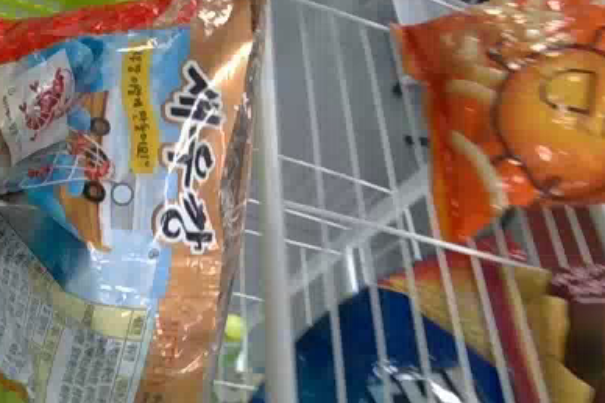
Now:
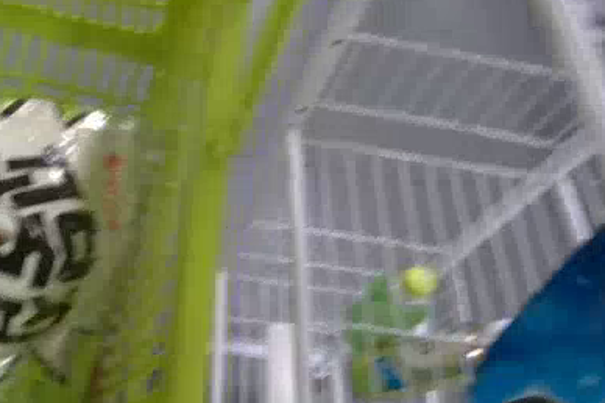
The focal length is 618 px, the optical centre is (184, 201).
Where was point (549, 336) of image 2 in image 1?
hidden
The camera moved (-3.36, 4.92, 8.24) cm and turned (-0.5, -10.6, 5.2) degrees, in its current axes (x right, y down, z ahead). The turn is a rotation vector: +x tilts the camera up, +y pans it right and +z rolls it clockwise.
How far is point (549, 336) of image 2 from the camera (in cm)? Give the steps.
Match in image 1: hidden, so can't triangulate
Depth ≈ 30.8 cm
